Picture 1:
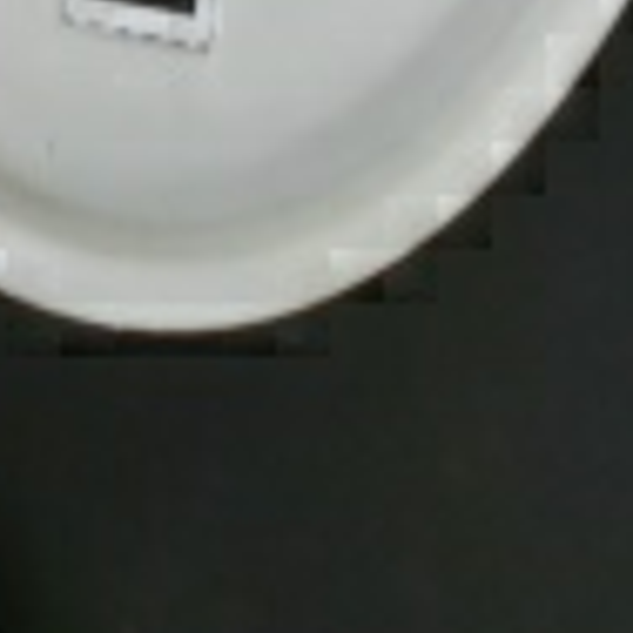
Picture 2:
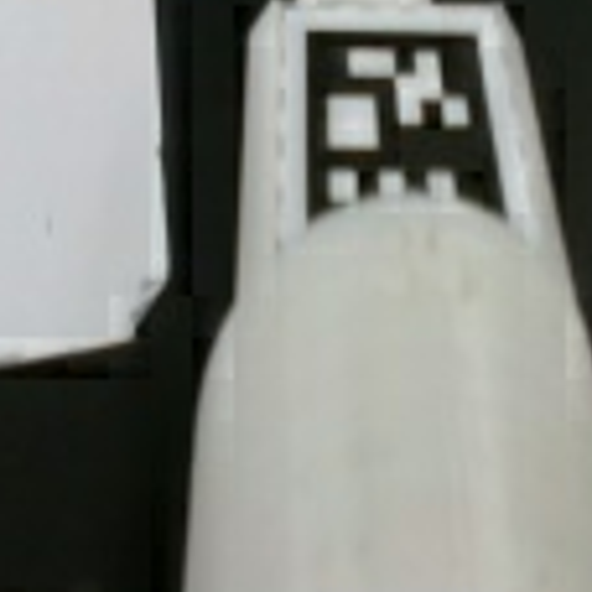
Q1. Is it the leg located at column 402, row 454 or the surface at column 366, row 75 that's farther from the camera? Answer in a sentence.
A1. Of the leg located at column 402, row 454 and the surface at column 366, row 75, the one sitting further away is the surface at column 366, row 75.

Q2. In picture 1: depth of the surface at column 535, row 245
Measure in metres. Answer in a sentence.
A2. The z-distance from the camera to the surface at column 535, row 245 is 0.199 metres.

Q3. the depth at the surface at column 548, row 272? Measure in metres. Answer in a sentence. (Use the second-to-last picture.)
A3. As far as I can tell, the surface at column 548, row 272 is 0.201 metres from the camera.

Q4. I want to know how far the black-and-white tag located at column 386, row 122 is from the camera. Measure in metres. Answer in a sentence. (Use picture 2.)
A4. The camera sees the black-and-white tag located at column 386, row 122 at a depth of 0.081 metres.

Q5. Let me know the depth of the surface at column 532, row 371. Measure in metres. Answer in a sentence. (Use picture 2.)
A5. The range from the camera to the surface at column 532, row 371 is 0.065 metres.

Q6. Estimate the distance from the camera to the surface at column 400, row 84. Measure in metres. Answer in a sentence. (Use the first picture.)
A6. Seen from the camera, the surface at column 400, row 84 lies at a depth of 0.187 metres.

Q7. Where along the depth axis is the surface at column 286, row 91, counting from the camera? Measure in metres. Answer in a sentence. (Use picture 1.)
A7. Relative to the camera, the surface at column 286, row 91 sits at a depth of 0.185 metres.

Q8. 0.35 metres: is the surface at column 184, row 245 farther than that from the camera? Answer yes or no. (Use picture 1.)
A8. No

